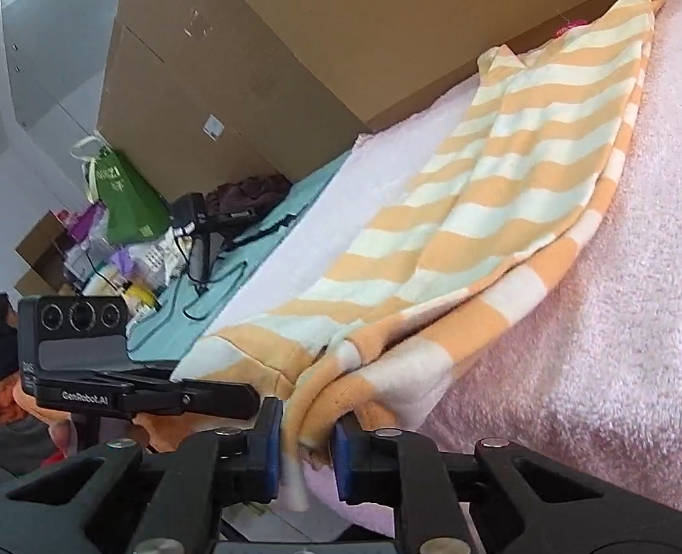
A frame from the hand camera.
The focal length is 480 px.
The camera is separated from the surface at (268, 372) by 24.7 centimeters.
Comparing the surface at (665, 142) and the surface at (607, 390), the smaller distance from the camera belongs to the surface at (607, 390).
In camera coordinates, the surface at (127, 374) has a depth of 26.9 centimeters.
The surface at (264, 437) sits 9.9 centimeters from the camera.
